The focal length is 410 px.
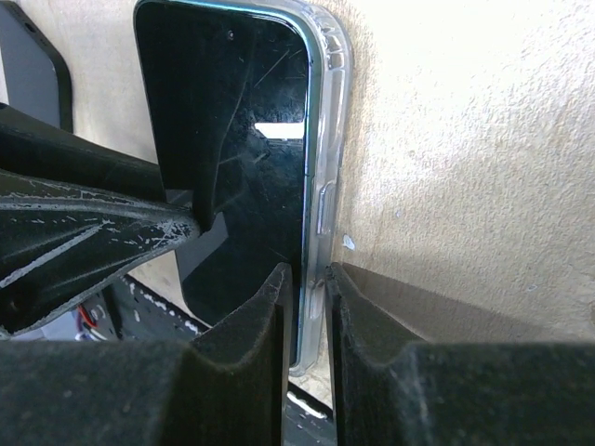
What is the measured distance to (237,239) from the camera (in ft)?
0.520

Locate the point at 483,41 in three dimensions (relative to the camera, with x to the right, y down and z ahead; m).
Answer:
(0.042, -0.040, 0.088)

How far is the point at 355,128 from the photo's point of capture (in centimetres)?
12.0

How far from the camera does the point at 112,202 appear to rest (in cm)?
14.7

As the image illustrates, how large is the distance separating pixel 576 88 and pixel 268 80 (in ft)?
0.248

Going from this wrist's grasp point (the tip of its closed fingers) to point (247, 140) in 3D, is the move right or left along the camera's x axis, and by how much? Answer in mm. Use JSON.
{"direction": "left", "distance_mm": 21}

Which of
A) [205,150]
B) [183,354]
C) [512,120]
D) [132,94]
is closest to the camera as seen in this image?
[183,354]

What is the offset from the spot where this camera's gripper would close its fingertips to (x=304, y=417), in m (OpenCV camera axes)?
(-0.001, 0.083, 0.056)

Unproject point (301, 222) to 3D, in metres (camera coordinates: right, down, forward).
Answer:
(0.002, 0.000, 0.133)

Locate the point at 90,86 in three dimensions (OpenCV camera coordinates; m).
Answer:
(-0.113, -0.074, 0.225)

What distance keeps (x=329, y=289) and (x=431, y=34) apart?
0.079 meters

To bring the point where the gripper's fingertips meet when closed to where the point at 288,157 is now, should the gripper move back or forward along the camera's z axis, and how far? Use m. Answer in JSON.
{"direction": "back", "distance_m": 0.025}

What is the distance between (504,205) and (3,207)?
14.7cm

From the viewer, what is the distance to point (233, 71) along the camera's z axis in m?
0.122

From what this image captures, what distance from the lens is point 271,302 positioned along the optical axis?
103 millimetres

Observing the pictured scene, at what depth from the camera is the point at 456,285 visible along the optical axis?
11.7 cm

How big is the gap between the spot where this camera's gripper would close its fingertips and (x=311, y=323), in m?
0.025

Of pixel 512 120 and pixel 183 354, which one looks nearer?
pixel 183 354

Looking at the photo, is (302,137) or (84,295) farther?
(84,295)

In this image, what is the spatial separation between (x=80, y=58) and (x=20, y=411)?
9.25 inches

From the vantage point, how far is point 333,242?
143 millimetres

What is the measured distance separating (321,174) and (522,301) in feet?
0.220

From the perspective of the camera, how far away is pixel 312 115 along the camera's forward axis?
4.46 inches

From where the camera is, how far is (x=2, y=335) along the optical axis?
0.151 meters

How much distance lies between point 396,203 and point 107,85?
170 mm

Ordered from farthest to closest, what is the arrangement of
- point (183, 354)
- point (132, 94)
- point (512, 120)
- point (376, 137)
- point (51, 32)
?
1. point (51, 32)
2. point (132, 94)
3. point (376, 137)
4. point (512, 120)
5. point (183, 354)

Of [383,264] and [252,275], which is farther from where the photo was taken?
[252,275]
